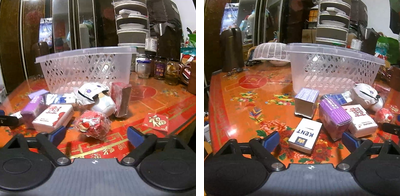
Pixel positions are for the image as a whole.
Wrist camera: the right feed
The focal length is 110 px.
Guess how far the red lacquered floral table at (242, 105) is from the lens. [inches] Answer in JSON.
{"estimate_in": 10}
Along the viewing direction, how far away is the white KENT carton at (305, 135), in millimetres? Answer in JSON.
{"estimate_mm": 159}
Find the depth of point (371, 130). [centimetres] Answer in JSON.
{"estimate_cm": 17}
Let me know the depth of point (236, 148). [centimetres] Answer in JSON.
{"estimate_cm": 7}
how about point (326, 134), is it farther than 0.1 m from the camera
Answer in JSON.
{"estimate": true}
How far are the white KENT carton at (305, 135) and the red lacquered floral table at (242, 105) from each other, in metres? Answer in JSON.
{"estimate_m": 0.19}
